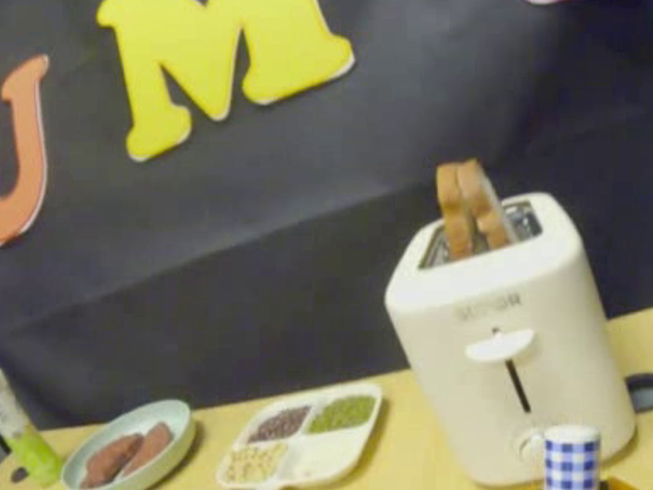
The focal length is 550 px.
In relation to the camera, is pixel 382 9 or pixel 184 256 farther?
pixel 184 256

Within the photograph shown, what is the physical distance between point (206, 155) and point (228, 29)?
0.185 metres

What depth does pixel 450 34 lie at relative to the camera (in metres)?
0.573

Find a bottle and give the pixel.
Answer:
[7, 416]

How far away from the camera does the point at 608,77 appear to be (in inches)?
20.65

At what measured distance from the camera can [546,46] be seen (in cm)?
54.0

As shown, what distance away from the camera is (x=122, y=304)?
0.787 m

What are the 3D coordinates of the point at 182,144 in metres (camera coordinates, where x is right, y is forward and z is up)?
(-0.206, 0.709, 0.148)

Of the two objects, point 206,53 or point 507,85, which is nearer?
point 507,85

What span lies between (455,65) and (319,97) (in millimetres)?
165

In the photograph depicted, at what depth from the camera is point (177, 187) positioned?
722mm

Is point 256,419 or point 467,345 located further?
point 256,419

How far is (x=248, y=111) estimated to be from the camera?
2.204ft

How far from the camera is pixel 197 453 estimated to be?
1.930ft

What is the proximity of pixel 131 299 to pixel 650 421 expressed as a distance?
2.301 ft

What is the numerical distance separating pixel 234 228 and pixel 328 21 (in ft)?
1.011

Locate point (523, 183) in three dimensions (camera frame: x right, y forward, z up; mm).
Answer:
(217, 580, 80)

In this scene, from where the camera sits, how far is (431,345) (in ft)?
0.997
